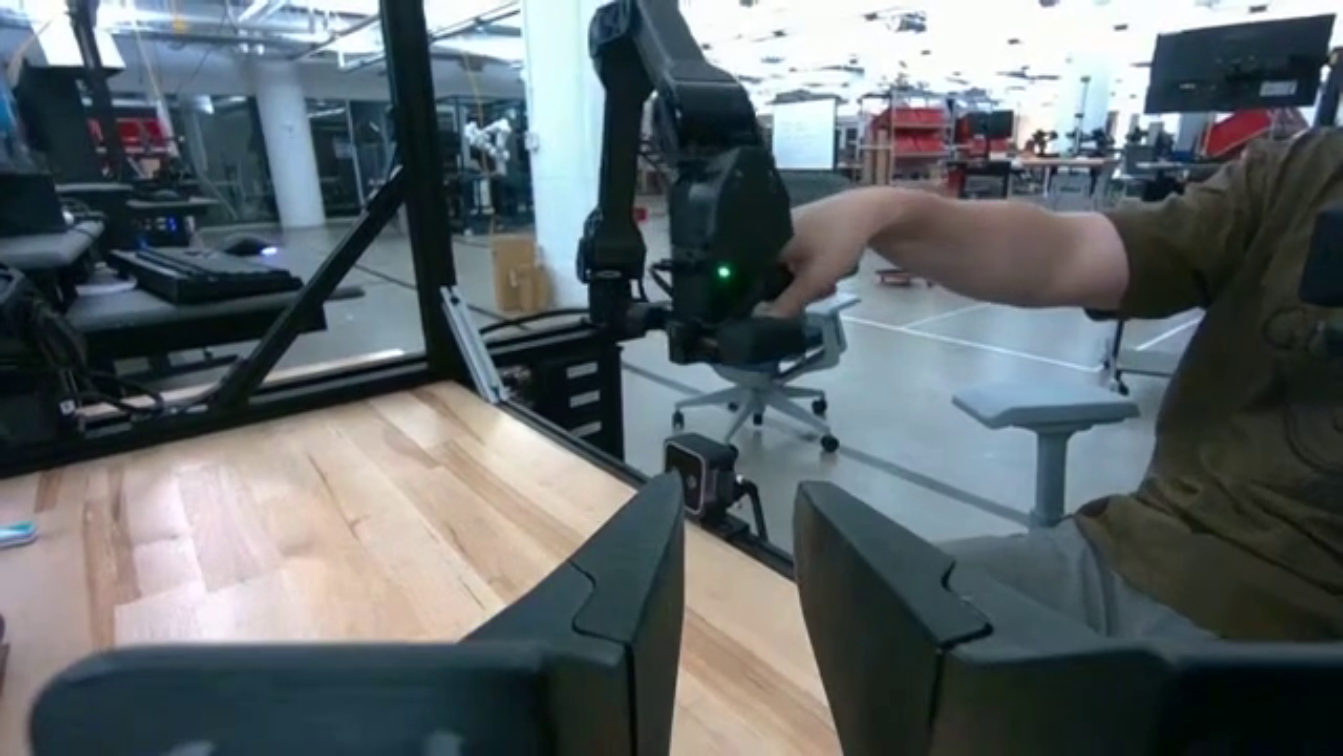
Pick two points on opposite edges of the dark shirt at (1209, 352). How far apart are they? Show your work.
Physical size ≈ 33.6 cm
Endpoints: (1209, 179), (1209, 628)
Size in pixels = 628 - 179 = 449 px
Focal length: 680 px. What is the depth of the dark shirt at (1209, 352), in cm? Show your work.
Distance from the camera = focal length × physical size / size in pixels = 680 × 33.6 / 449 = 50.9 cm
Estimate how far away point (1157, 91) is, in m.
2.85
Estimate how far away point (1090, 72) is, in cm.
403.1
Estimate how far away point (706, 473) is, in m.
0.46
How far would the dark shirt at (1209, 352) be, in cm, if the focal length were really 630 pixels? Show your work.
Distance from the camera = focal length × physical size / size in pixels = 630 × 33.6 / 449 = 47.1 cm
